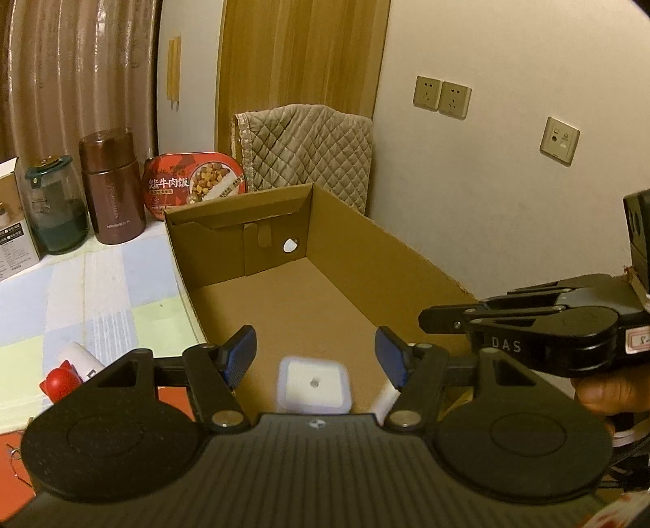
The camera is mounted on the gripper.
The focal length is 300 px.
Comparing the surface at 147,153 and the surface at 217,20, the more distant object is the surface at 147,153.
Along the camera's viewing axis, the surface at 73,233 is 16.5 in out.
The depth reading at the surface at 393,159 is 34.3 in.
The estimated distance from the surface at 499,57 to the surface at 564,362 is 29.4 in.
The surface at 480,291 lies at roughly 30.1 in from the camera.
